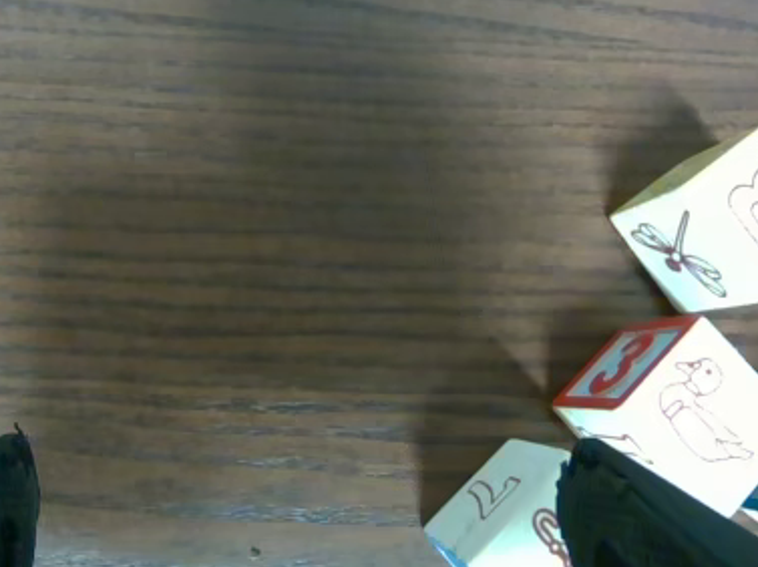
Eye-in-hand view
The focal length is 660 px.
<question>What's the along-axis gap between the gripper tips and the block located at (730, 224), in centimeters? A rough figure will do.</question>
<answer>6 cm</answer>
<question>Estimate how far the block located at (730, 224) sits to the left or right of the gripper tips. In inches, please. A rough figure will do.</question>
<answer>right: 4 in</answer>
